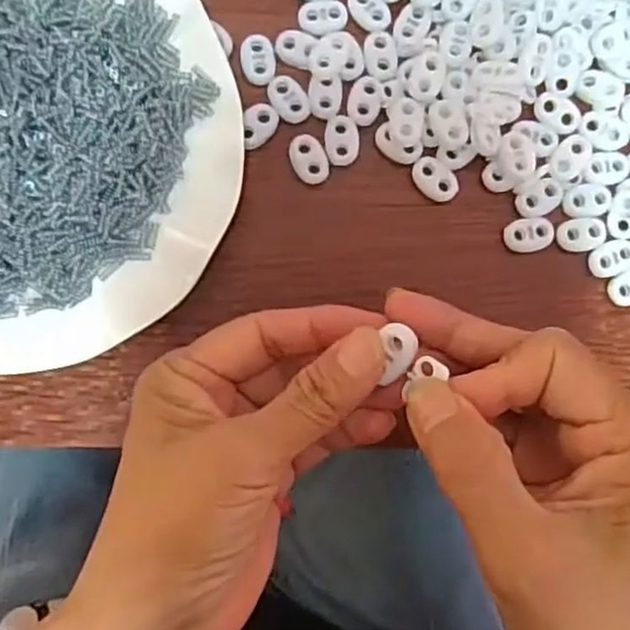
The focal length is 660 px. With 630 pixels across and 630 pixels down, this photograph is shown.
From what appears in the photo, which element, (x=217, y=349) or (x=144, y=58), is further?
(x=144, y=58)

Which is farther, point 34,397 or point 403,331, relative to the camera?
point 34,397

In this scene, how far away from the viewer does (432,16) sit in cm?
30.0

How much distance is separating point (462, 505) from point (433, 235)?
0.474 feet

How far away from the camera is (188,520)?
0.19m

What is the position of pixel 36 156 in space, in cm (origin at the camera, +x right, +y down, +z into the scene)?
(-11.7, -6.6, 27.9)

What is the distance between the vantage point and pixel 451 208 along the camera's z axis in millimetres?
299

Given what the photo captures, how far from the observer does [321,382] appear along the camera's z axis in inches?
8.39

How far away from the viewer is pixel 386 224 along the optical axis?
30.0cm

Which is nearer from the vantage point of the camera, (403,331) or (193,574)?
(193,574)

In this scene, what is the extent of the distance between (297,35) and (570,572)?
0.24 metres

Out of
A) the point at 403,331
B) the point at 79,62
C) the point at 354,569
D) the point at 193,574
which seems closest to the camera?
the point at 193,574

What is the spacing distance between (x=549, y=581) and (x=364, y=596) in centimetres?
22.0

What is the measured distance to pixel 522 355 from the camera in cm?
20.8

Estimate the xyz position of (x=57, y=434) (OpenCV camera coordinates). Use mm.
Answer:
(-112, 52, 292)

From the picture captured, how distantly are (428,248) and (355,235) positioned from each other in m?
0.03

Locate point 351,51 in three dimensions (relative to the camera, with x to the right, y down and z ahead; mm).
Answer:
(17, -120, 296)

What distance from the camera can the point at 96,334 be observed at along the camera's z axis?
0.900 ft

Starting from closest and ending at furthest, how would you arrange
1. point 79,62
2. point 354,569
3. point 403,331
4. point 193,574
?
point 193,574
point 403,331
point 79,62
point 354,569

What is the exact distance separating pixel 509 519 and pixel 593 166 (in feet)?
0.61

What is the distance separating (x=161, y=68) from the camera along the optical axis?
28.1cm

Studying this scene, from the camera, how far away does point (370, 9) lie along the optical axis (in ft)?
0.99

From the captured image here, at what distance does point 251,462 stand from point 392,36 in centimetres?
20.8
